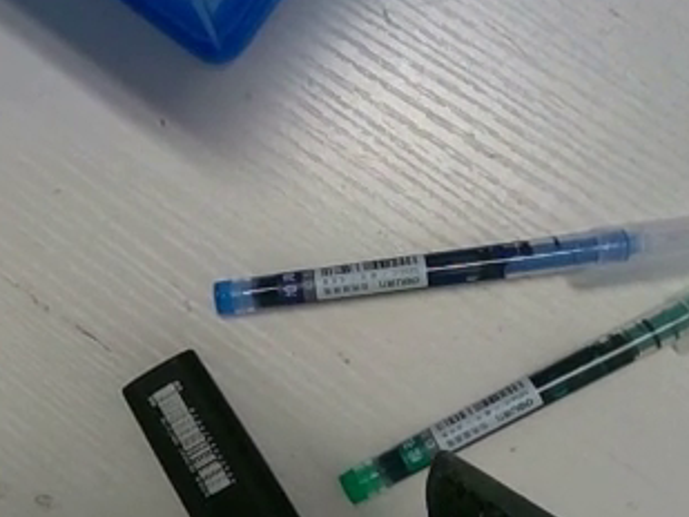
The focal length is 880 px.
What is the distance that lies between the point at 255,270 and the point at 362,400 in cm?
4.7

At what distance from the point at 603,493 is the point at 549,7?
0.433 ft

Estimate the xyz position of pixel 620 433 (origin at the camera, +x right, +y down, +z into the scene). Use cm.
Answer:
(7.5, 4.9, 24.9)

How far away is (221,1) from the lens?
0.209 meters

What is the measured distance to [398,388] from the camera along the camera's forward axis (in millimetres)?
247

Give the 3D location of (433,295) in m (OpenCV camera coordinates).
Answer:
(0.024, 0.011, 0.247)

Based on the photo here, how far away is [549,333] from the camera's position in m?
0.248

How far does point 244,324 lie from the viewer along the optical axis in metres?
0.246

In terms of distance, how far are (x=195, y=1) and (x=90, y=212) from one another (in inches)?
3.06

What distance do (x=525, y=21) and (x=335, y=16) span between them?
5.0 cm

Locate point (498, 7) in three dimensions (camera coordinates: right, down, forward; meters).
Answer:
(0.039, -0.065, 0.249)

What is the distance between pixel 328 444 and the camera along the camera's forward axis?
0.808 feet

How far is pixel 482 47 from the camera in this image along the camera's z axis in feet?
0.815

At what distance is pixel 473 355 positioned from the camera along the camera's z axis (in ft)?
0.813

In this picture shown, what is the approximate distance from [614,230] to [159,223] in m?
0.124

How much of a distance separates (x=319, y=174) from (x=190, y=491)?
0.095 m

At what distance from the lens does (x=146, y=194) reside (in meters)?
0.245

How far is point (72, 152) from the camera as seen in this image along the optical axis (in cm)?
24.5
